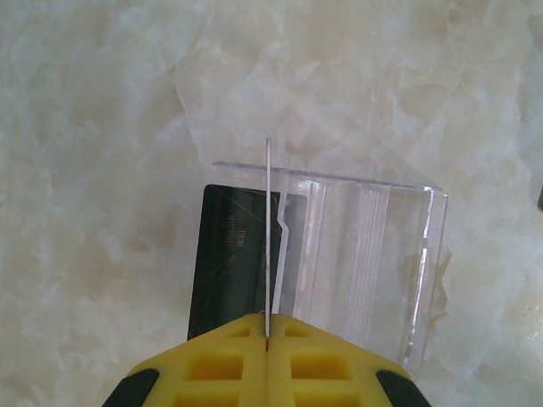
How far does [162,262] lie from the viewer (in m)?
0.235

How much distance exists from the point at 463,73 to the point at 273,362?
198mm

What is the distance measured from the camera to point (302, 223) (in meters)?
0.206

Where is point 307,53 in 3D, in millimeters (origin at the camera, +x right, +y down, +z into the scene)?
(22, -92, 214)

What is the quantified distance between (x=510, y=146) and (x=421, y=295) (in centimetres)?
9.6

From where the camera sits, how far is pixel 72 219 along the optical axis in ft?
0.815

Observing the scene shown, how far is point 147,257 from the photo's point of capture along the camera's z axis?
23.7 centimetres

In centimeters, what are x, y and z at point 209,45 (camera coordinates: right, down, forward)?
(-4.0, -10.2, 22.6)

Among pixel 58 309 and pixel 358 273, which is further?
pixel 58 309

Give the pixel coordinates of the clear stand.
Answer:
(369, 256)

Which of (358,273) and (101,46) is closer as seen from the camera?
(358,273)

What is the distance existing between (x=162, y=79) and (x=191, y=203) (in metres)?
0.085

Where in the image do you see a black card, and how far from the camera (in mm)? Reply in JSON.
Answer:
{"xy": [226, 256], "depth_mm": 164}

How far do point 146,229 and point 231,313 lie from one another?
103mm

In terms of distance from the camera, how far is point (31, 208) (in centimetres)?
25.5

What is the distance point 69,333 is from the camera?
9.87 inches

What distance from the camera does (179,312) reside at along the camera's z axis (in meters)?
0.233

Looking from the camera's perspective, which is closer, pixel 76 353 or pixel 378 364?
pixel 378 364

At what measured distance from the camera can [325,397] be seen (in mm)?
57
